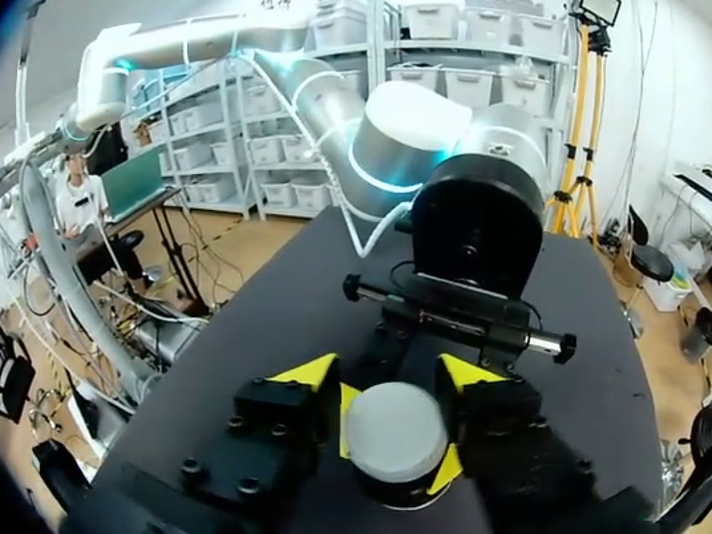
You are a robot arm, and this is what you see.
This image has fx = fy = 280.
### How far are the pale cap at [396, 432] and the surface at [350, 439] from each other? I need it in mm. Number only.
17

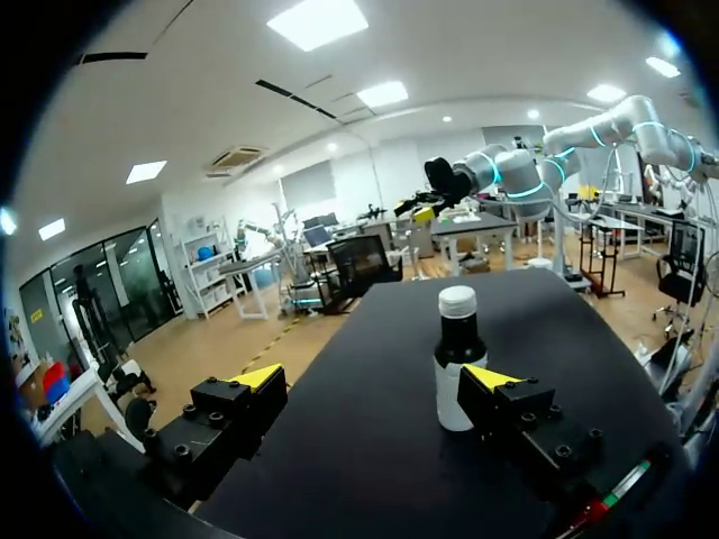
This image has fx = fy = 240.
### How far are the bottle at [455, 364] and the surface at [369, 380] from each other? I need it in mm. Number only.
244

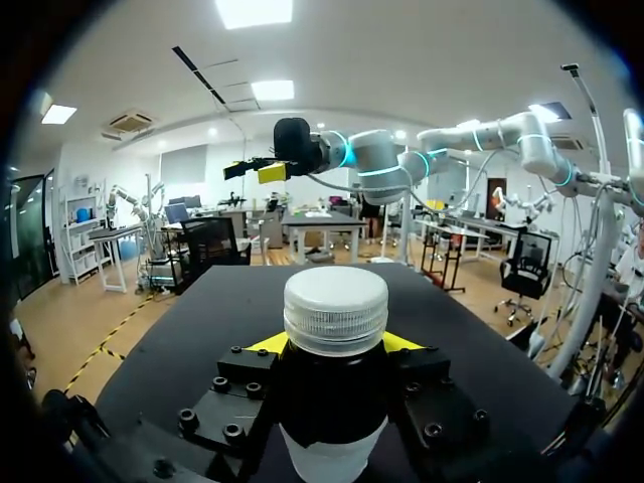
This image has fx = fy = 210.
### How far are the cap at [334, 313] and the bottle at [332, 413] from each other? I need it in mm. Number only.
46

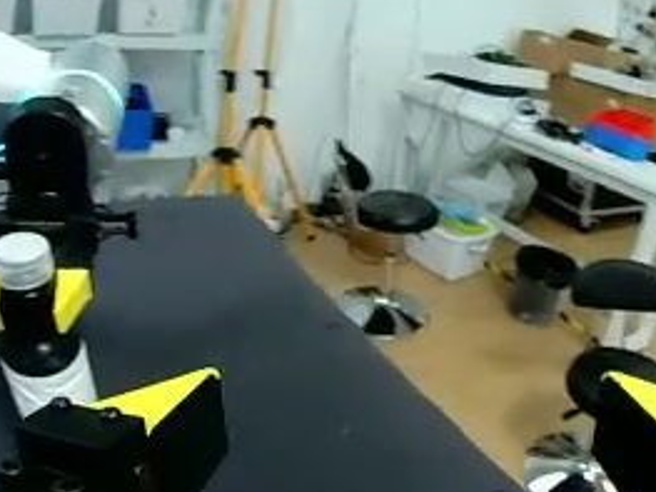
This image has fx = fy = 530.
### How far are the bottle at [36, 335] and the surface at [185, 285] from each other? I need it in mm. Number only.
363

